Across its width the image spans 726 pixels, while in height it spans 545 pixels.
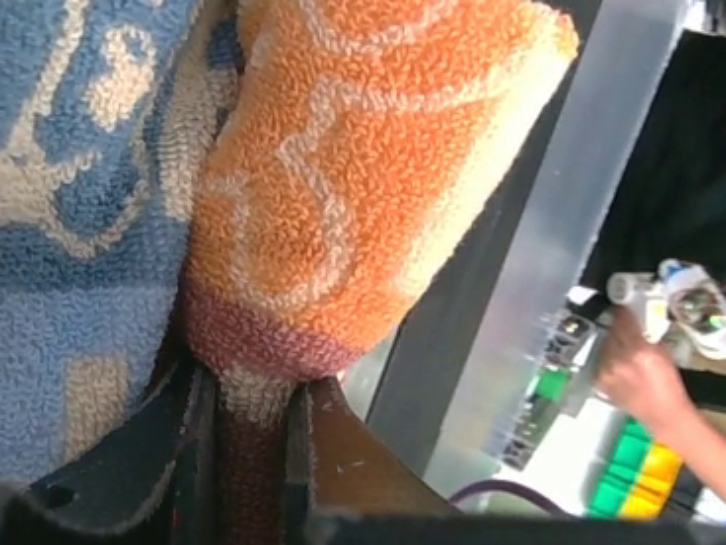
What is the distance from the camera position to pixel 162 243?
115 mm

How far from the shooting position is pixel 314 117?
108 millimetres

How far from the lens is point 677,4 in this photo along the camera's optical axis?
66.8 cm

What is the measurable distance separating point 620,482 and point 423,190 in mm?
2159

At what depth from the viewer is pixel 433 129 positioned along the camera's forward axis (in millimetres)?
107

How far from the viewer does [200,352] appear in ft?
0.405

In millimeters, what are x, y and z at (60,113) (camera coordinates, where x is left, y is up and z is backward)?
(38, 20, -94)

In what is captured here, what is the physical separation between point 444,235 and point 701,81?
1001 millimetres

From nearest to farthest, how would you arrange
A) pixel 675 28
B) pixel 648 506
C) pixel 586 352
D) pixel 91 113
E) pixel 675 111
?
pixel 91 113 → pixel 675 28 → pixel 586 352 → pixel 675 111 → pixel 648 506

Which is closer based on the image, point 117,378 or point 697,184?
point 117,378

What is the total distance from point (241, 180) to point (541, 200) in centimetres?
34.9

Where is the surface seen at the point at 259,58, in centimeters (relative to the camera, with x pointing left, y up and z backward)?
(1.5, 3.1, -11.1)

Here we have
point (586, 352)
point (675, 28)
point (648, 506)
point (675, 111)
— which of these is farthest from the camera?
point (648, 506)

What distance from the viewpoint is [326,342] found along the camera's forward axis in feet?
0.386

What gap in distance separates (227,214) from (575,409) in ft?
3.102

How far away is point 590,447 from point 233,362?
2.119 metres

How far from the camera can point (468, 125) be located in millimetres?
108

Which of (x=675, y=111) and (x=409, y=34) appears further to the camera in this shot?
(x=675, y=111)

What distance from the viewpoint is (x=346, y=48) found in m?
0.105

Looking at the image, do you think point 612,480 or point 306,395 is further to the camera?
point 612,480

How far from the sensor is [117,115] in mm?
102

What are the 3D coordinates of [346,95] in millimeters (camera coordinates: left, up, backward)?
(2, 24, -106)

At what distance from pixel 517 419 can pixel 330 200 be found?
29.15 inches
